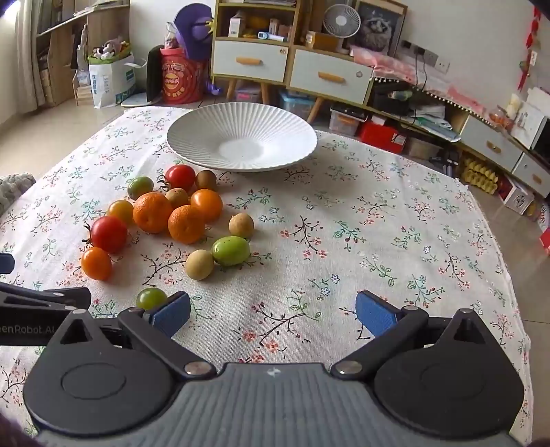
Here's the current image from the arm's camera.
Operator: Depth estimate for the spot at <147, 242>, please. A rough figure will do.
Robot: 24cm
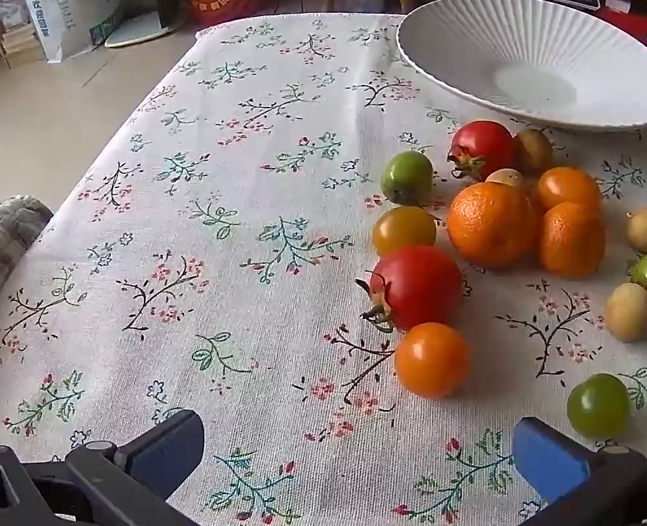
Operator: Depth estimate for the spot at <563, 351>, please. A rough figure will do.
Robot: 20cm
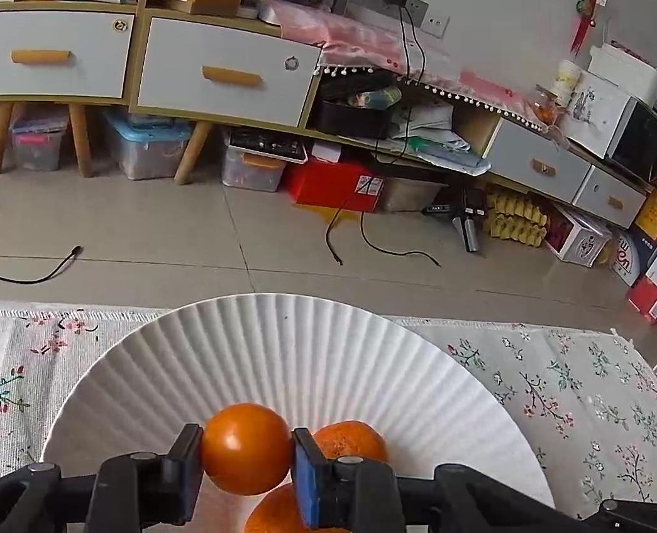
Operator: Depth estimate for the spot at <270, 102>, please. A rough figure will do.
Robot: 98cm
